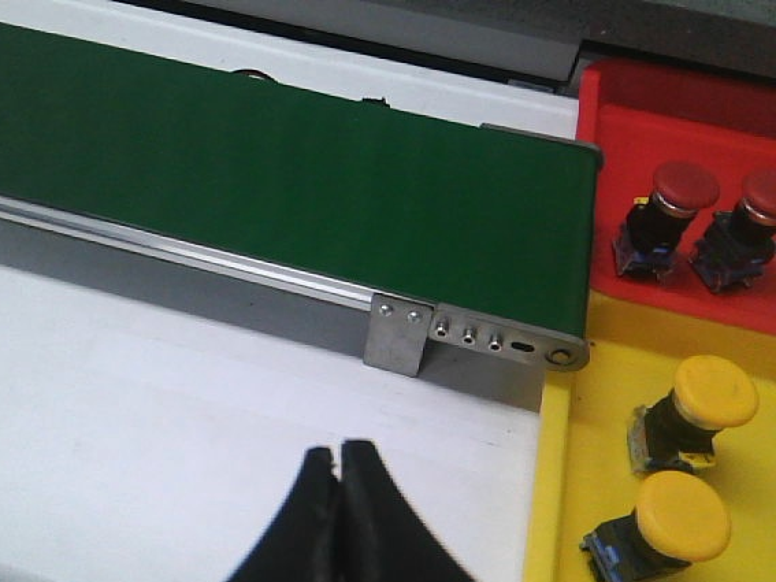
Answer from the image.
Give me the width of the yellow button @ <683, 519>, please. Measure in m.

Around 0.037 m

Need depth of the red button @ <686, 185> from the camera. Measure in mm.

Around 399 mm

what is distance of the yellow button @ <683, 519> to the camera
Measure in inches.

Around 11.1 in

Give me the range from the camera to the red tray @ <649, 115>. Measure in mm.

Around 559 mm

